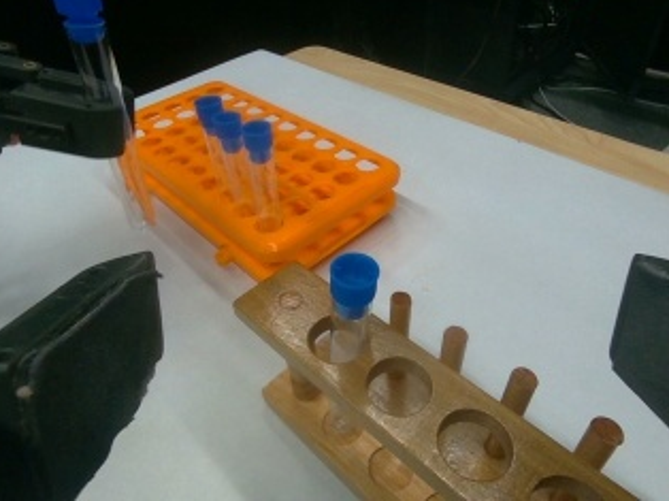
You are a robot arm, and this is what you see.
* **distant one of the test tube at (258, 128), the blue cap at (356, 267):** test tube
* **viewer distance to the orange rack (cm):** 32
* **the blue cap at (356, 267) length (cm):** 2
